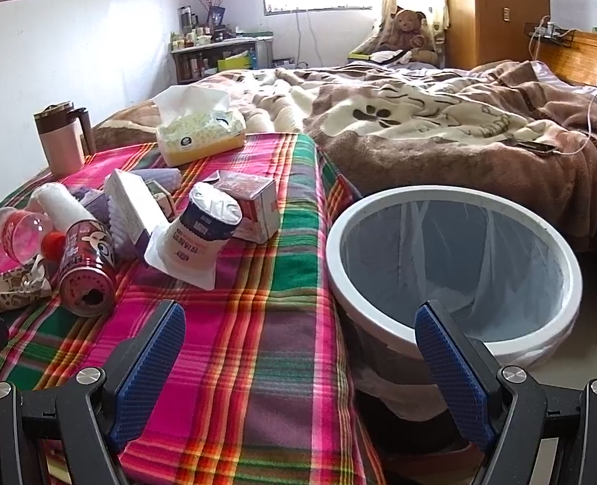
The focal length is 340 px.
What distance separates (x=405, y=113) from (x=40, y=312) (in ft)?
2.915

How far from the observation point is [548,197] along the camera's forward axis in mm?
568

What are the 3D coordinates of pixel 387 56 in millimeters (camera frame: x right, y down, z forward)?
(646, -1335, 2140)

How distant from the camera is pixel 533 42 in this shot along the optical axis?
4.391 feet

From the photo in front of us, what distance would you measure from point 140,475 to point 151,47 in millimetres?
2545

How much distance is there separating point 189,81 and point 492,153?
244.4cm

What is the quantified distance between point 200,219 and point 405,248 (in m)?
0.254

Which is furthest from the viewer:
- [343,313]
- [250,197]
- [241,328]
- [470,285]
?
[470,285]

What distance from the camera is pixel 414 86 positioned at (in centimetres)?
86.1

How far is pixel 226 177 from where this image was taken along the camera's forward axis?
1.026 ft

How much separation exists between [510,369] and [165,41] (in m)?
2.767

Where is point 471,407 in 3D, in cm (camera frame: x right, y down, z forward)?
(4.2, 4.1, 6.9)

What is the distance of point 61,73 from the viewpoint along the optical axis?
49.37 inches

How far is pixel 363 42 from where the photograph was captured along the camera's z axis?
2224 millimetres

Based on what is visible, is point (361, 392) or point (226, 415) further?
point (361, 392)

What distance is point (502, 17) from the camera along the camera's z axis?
143.1 centimetres

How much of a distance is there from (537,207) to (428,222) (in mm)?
397

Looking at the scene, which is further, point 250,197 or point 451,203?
point 451,203

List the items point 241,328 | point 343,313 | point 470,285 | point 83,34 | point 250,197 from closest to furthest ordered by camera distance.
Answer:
1. point 241,328
2. point 343,313
3. point 250,197
4. point 470,285
5. point 83,34

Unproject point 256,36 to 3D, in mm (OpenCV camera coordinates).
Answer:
(-344, -1674, 2402)

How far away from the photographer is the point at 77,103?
141.3 cm

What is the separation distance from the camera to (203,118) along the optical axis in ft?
1.638

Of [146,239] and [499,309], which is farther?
[499,309]
